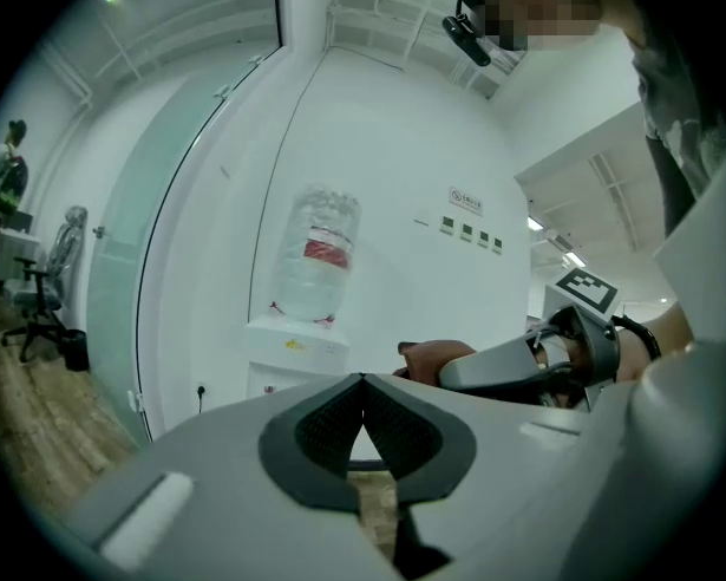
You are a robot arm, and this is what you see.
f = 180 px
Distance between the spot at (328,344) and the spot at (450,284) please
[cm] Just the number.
69.5
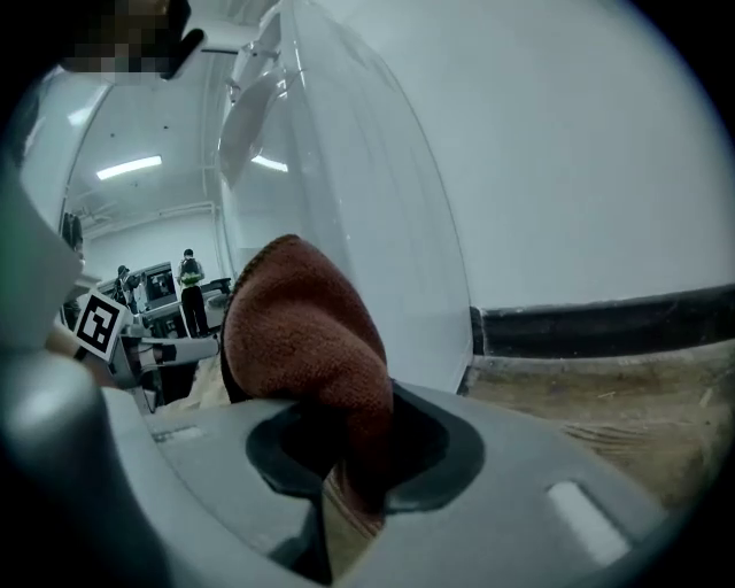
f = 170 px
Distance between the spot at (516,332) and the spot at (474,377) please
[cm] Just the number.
11.2
